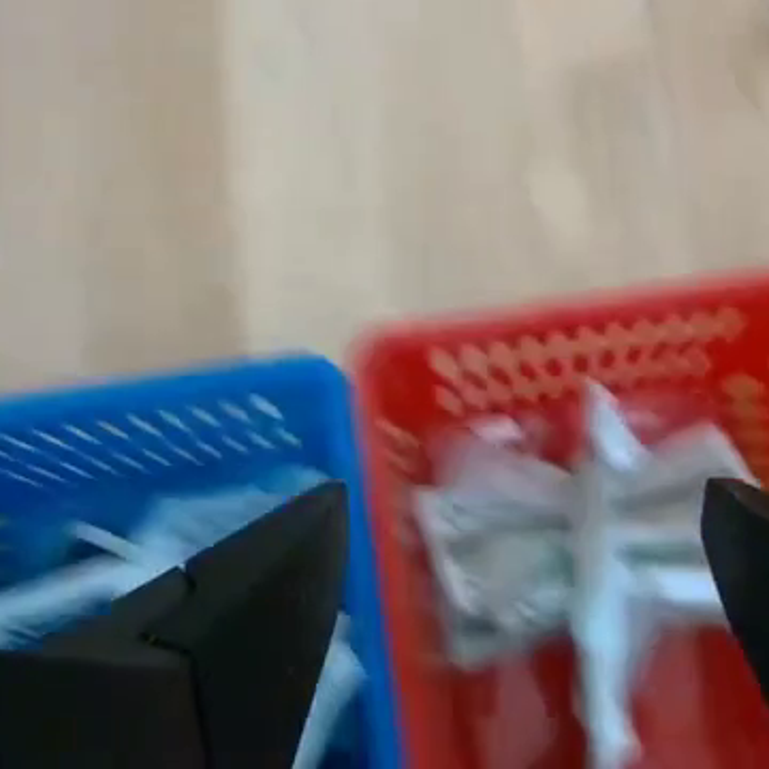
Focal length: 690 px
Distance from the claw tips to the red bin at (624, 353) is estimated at 8.0 centimeters.
